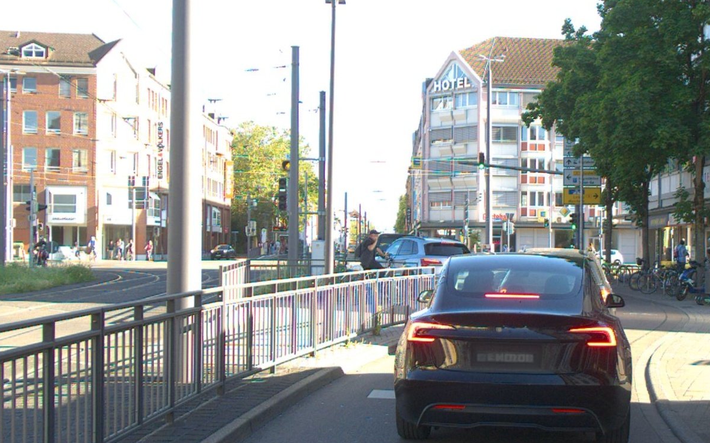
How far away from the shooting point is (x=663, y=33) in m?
27.0

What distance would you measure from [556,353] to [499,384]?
46 centimetres

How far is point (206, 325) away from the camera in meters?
8.33

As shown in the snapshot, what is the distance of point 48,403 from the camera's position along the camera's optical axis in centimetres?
540

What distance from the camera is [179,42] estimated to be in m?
9.98

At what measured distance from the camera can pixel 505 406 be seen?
6661mm

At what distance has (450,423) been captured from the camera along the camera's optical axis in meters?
6.79

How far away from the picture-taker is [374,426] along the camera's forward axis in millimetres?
8124

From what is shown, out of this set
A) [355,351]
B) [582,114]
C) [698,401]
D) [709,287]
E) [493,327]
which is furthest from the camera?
[582,114]

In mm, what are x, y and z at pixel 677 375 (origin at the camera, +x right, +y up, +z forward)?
(3791, -1734, 11007)

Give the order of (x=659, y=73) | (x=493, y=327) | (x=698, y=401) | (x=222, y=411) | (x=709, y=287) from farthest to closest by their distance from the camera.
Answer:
1. (x=659, y=73)
2. (x=709, y=287)
3. (x=698, y=401)
4. (x=222, y=411)
5. (x=493, y=327)

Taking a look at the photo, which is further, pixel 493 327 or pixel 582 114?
pixel 582 114

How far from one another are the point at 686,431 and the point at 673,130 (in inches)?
809

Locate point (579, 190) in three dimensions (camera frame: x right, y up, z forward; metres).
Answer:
(11.43, 1.53, 48.32)

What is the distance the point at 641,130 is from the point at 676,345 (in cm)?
1423

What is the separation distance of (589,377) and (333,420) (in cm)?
252

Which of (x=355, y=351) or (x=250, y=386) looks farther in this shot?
(x=355, y=351)

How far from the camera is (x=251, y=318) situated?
957cm

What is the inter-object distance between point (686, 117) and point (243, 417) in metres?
23.9

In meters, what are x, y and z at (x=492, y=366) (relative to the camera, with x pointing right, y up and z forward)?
(0.97, -0.98, 6.76)

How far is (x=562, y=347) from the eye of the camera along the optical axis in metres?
6.83

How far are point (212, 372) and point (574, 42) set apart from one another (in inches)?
1261

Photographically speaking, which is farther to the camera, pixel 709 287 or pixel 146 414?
pixel 709 287
